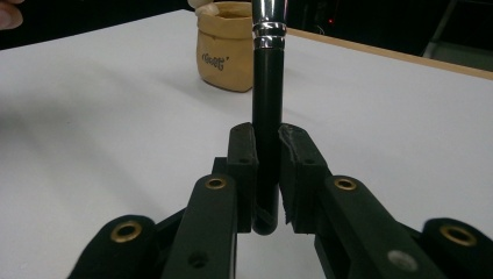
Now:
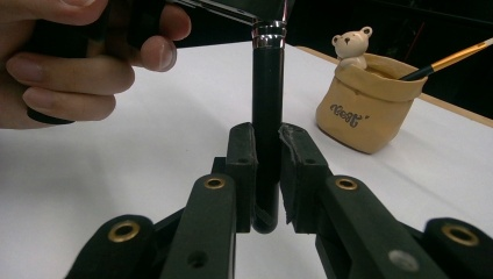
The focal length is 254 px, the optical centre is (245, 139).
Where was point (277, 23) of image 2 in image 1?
moved
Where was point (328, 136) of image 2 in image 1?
[209, 85]
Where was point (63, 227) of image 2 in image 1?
out of view
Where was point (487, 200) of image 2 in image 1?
[334, 107]
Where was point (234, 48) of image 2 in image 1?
[137, 24]
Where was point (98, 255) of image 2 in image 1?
on the gripper
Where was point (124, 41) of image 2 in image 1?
out of view
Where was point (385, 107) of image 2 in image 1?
[238, 45]
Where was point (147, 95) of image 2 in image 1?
[33, 83]
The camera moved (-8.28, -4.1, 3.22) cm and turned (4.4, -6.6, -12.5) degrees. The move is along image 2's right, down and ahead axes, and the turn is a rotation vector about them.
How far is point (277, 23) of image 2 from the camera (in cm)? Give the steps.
Same point in image 1: it moved, so can't triangulate
Estimated depth ~ 8.0 cm
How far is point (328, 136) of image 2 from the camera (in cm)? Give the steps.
Same point in image 1: (209, 85)
Lens distortion: small
Without the rotation = (209, 85) rotated by (-4.4, 6.6, 12.5) degrees = (249, 102)
Disparity in x = 249 - 328 = -79 px
Pixels from centre = 249 - 245 = 4 px
Depth = (focal length * move right - pixels from centre * move ahead) / disparity = (254 * (-8.28) - 4 * 3.22) / (-79) = (-2103.12 - 12.88) / (-79) = -2116 / (-79) = 26.8 cm
